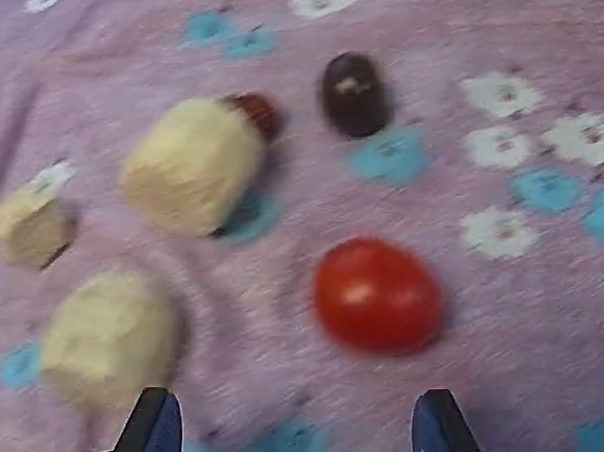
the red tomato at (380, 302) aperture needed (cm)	3.1
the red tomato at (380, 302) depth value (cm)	14.1
